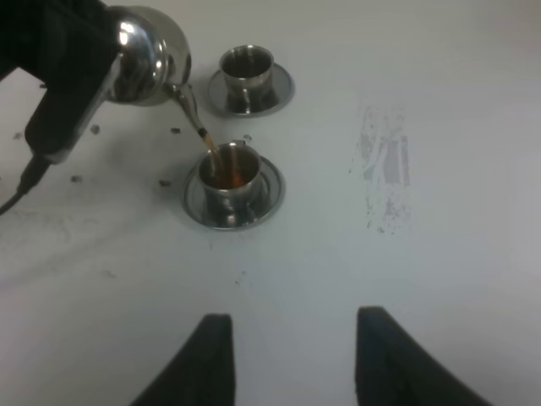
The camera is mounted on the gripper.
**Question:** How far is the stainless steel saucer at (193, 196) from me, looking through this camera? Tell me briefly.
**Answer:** Somewhere near 46.8 cm.

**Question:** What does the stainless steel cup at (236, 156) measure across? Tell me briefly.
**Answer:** Probably around 5.3 cm.

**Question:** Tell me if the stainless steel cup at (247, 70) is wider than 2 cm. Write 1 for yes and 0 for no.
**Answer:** 1

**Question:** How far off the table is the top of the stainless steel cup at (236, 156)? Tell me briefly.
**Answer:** It reaches 4.3 cm.

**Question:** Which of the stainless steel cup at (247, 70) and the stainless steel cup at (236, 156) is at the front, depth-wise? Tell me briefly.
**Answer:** The stainless steel cup at (236, 156) is nearer the lens.

